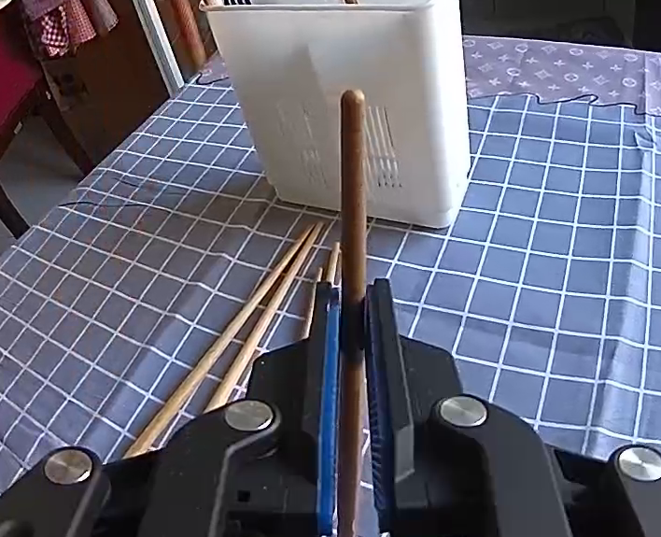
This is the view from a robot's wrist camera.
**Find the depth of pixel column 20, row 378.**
351 millimetres.

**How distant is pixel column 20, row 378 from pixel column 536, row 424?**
323 millimetres.

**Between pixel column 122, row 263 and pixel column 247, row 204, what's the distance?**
104 millimetres.

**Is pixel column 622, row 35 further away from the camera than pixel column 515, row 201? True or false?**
True.

